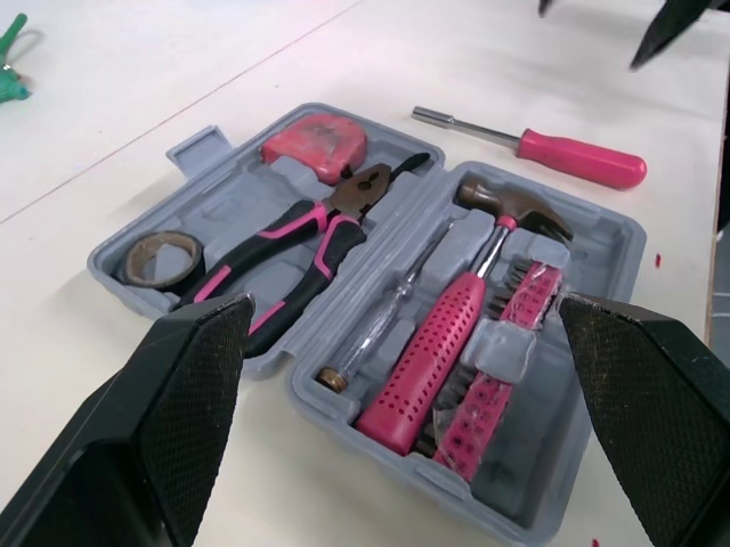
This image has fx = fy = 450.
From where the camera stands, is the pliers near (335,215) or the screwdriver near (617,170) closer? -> the pliers
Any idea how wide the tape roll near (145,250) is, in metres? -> 0.042 m
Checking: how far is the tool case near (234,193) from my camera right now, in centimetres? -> 28.5 cm
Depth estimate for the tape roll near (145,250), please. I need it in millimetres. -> 246 mm
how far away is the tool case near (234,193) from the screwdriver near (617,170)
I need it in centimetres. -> 26.2 cm
